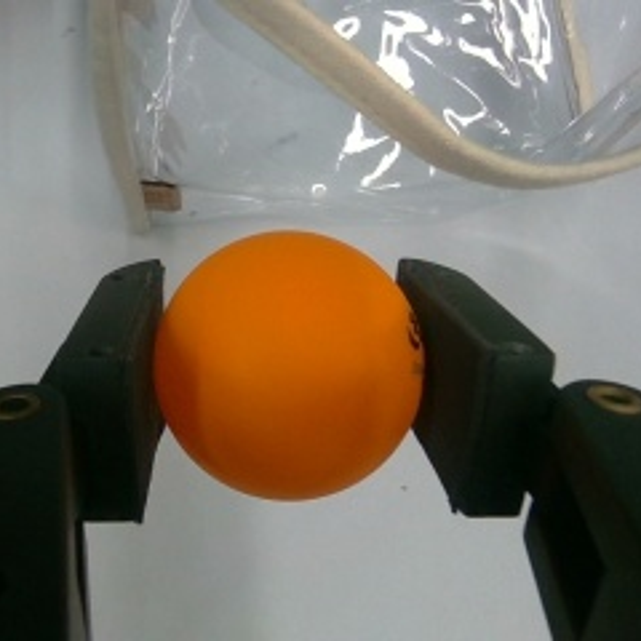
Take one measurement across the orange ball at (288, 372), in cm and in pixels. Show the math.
True size ≈ 4.4 cm
Endpoints: (288, 233), (288, 500)
Size in the image = 500 − 233 = 267 px
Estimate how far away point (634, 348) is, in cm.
29.1
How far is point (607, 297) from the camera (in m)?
0.294
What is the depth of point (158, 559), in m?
0.304
